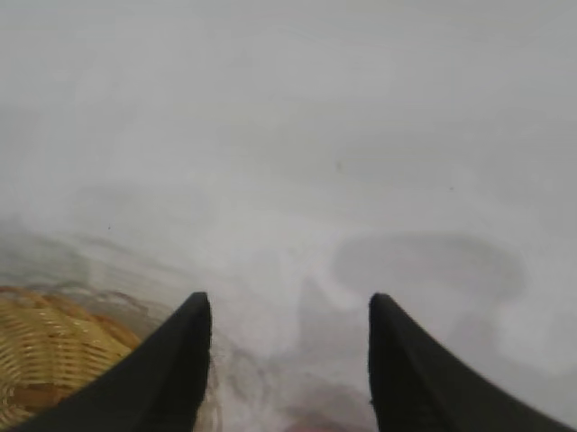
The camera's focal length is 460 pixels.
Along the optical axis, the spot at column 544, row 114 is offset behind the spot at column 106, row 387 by 5.6 inches.
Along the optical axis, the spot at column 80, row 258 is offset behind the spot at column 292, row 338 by 1.8 inches.
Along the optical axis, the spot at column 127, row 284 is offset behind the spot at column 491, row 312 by 2.2 inches.
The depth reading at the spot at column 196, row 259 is 9.9 inches.
